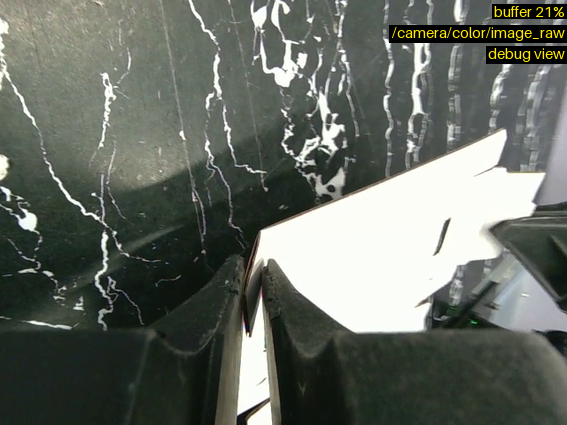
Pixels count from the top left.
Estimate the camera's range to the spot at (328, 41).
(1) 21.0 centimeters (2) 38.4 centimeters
1
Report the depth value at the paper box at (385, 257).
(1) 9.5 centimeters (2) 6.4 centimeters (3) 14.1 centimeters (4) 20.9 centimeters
4
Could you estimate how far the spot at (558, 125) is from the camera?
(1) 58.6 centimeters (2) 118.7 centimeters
1
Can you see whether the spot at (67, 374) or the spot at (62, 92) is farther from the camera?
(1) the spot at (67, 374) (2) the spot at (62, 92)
2
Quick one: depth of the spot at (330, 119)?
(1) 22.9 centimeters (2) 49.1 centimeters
1
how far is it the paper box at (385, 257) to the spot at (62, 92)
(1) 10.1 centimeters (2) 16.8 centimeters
2
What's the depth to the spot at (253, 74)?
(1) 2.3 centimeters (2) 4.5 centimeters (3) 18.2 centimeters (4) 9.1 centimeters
3
